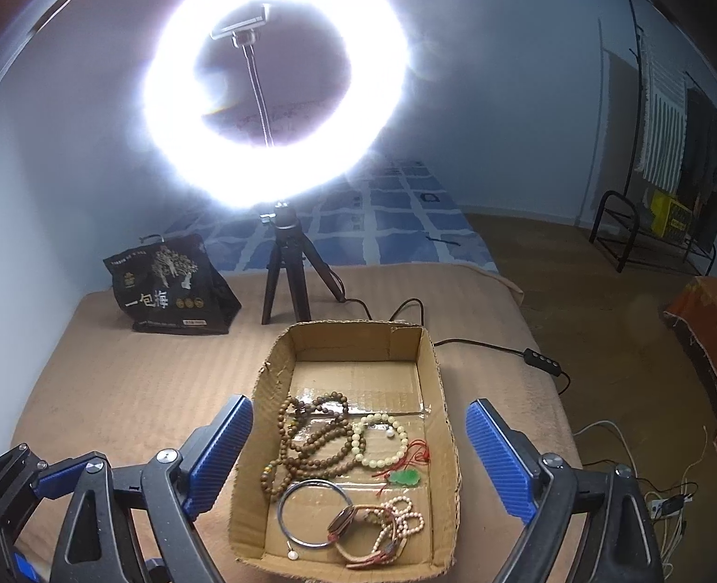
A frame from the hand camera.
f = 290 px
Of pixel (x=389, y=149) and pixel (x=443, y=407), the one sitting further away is pixel (x=389, y=149).
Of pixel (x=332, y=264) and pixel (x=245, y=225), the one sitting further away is pixel (x=245, y=225).
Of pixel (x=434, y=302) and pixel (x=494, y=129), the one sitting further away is pixel (x=494, y=129).
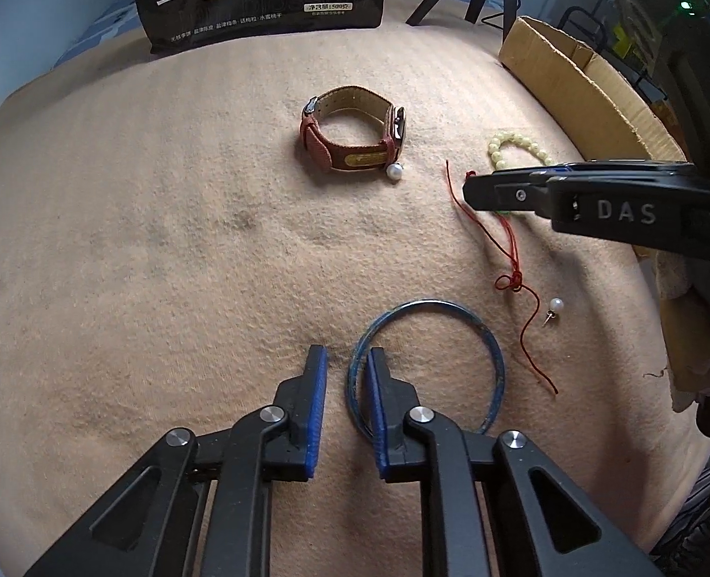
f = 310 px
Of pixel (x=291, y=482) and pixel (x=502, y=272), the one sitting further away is pixel (x=502, y=272).
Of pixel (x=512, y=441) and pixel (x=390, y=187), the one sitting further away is pixel (x=390, y=187).
